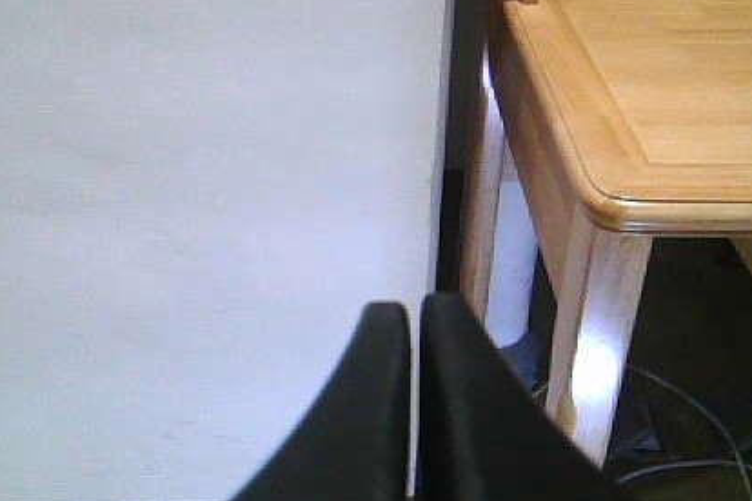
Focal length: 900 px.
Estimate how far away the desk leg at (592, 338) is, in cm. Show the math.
Physical size ≈ 4.9 cm
Edges: (554, 331), (627, 346)
Size in the image = √((627 - 554)² + (346 - 331)²) = 75 px
Distance = focal length × physical size / size in the image = 900 × 4.9 / 75 = 58.8 cm
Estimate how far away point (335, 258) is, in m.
0.866
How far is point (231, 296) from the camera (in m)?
0.878
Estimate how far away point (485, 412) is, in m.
0.088
